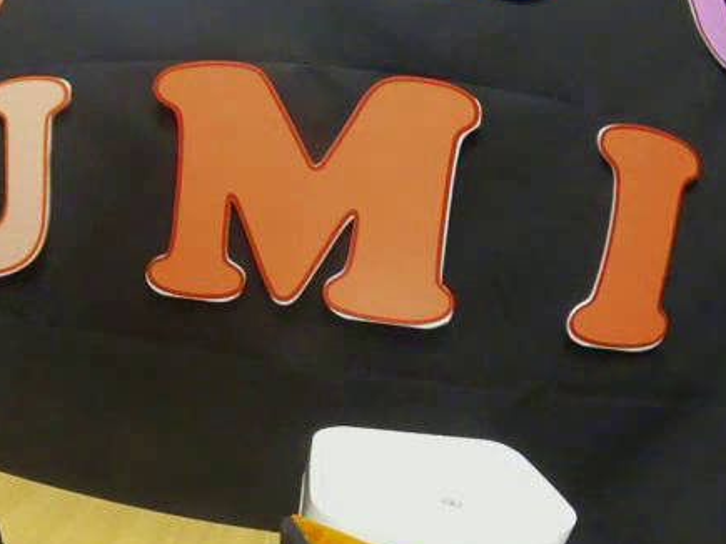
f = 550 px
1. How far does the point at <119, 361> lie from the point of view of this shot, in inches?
23.5 in.
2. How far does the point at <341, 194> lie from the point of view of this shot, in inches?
21.9 in.
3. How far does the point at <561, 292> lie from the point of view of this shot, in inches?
24.0 in.
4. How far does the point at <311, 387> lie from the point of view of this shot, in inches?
24.3 in.
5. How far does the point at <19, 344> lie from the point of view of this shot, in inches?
22.9 in.
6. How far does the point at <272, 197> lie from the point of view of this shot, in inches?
21.7 in.
